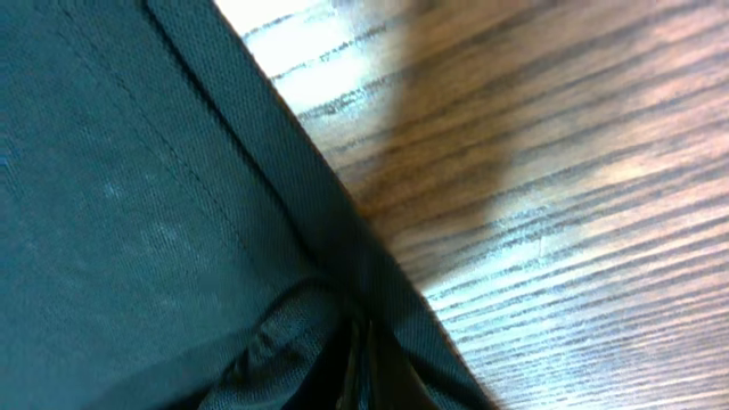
- Identify whether the end effector should move up or down in the wrist image to point at the dark fabric at [180, 216].
= up
- Compared with the jaws, is the dark fabric at [180, 216] on the left or the right?
= left
- What's the remaining forward stroke to the dark fabric at [180, 216] (millimeters)?
= 8
